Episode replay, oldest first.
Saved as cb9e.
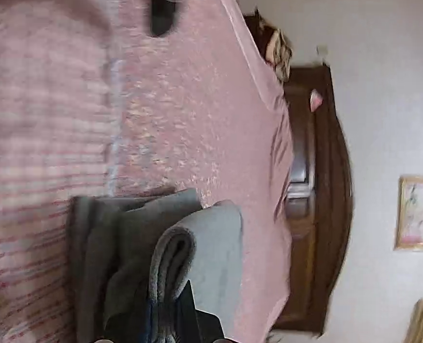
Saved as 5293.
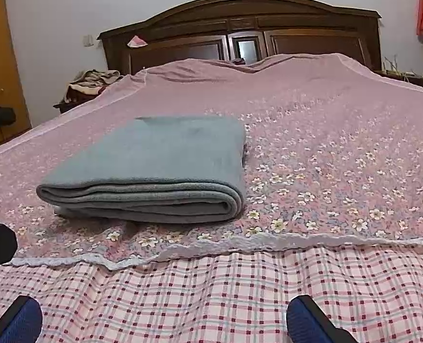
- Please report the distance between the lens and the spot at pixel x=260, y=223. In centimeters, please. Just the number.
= 19
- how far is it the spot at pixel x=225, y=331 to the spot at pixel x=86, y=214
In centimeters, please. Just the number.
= 14
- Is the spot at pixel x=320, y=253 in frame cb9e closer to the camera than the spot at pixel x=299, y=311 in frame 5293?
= No
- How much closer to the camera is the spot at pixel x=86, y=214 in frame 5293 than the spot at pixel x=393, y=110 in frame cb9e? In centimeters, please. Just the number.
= 195
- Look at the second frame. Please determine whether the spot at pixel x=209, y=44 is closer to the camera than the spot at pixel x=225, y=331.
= No
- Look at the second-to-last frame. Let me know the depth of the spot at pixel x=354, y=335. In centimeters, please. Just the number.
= 237
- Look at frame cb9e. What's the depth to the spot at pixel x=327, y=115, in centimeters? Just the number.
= 222
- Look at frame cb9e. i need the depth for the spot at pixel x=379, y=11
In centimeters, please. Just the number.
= 209
